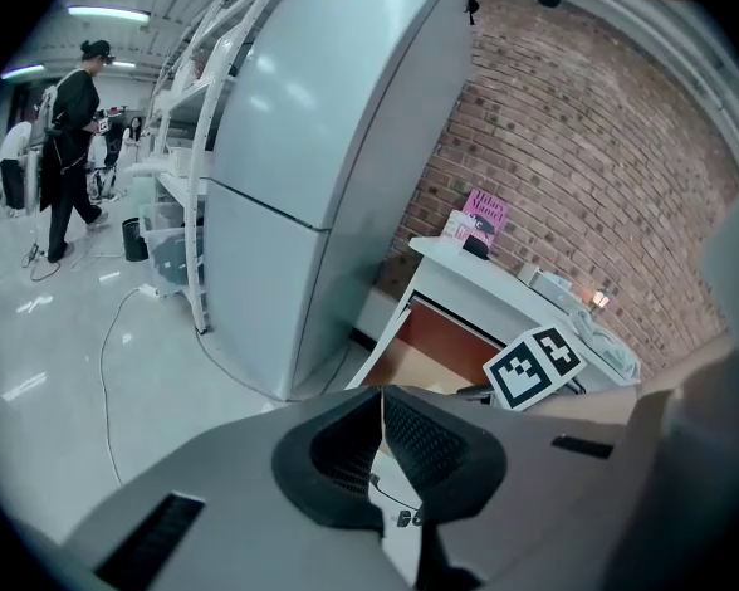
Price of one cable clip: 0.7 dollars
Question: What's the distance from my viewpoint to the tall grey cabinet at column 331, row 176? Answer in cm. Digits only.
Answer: 29.1

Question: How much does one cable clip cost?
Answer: 0.7 dollars

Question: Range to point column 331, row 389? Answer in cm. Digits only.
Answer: 80.1

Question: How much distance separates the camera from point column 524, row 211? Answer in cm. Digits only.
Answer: 60.5

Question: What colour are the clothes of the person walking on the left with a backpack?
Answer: Black

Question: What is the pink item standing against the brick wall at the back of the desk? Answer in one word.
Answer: Book

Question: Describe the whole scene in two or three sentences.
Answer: A wide fisheye view shows a bright indoor workspace with a glossy pale floor, a tall two-door appliance, and a brick-patterned wall. A white desk with assorted items on it stands against the wall, and white shelving is beside the appliance. Several people are in the background on the left, and dark gripper fingers are at the bottom.

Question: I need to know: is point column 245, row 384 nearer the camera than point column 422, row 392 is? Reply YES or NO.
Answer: NO

